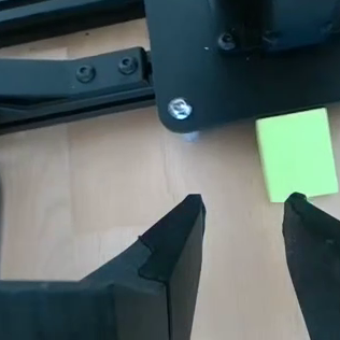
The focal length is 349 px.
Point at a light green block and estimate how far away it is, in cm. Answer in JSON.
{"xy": [297, 155], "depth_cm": 14.8}
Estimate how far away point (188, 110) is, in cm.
14.9
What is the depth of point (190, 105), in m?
0.151
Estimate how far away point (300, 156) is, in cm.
14.8
